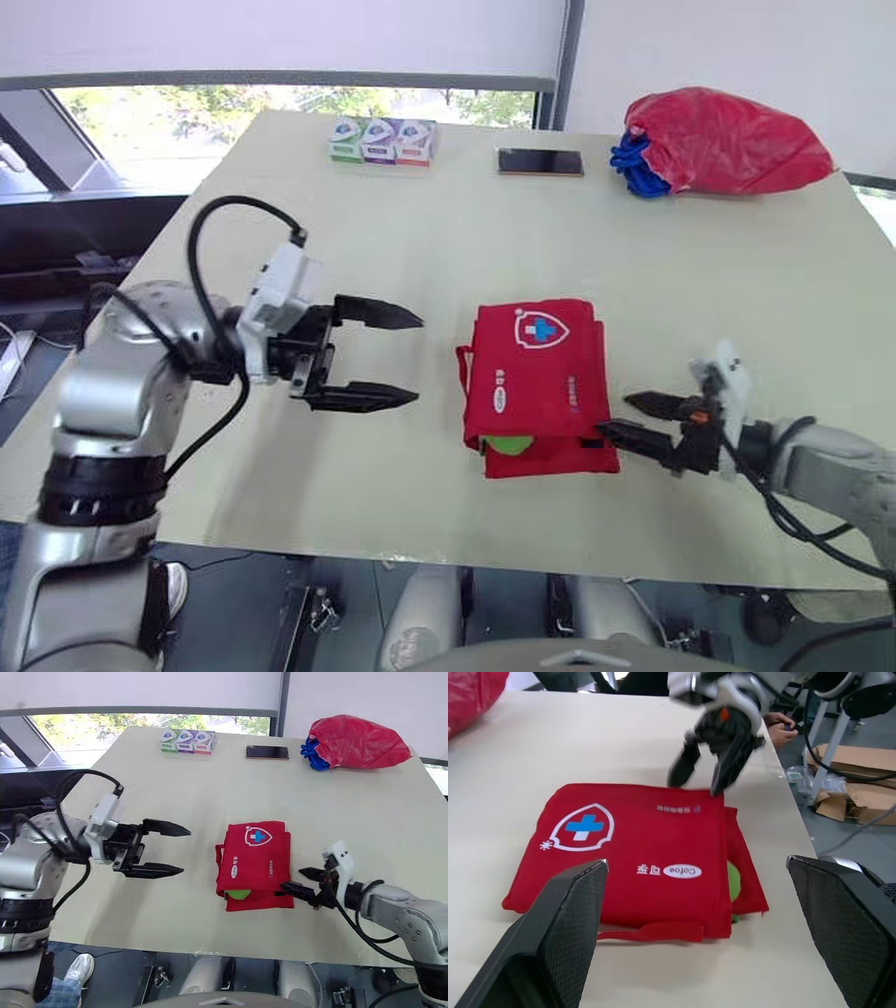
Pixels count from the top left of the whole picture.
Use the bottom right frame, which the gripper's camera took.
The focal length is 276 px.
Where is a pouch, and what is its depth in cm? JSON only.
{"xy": [638, 848], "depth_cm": 22.9}
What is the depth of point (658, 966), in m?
0.205
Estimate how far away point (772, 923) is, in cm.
23.7
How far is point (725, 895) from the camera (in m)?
0.202
